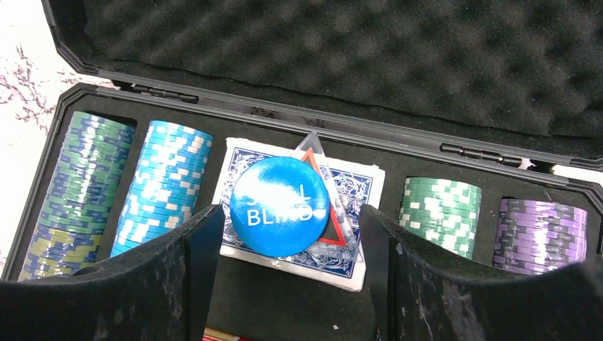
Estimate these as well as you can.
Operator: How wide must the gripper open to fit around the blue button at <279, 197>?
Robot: About 5.0 centimeters.
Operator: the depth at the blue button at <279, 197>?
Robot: About 15.2 centimeters.
